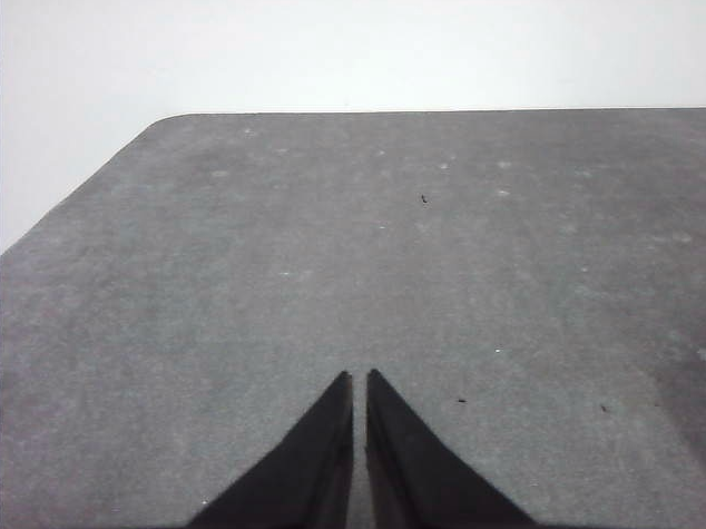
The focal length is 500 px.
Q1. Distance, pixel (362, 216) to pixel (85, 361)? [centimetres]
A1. 24.5 cm.

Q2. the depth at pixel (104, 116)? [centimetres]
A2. 71.0 cm.

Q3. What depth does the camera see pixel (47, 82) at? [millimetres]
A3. 685 mm.

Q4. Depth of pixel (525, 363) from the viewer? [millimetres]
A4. 293 mm.

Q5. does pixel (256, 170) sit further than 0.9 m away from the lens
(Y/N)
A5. N.

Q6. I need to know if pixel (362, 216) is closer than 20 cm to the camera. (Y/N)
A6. N.

